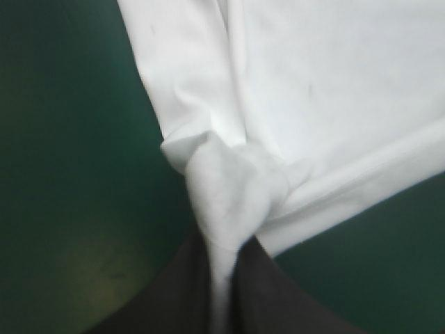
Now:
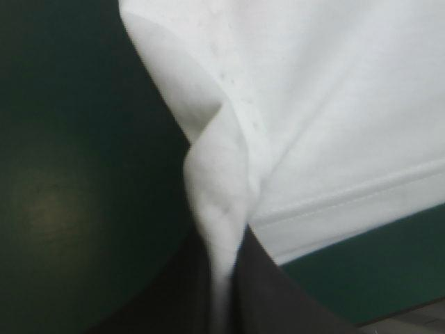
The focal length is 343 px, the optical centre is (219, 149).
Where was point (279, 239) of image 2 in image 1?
hidden
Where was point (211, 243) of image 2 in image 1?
on the gripper
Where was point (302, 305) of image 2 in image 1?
on the gripper
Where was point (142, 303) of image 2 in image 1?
on the gripper
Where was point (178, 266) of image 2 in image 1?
on the gripper
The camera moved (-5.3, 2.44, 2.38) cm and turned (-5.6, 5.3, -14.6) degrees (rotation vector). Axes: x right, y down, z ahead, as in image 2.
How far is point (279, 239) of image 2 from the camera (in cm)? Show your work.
Same point in image 1: hidden, so can't triangulate
Depth ≈ 17.1 cm
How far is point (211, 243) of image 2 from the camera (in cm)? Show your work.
Same point in image 1: it moves with the camera, so can't triangulate
Depth ≈ 9.4 cm
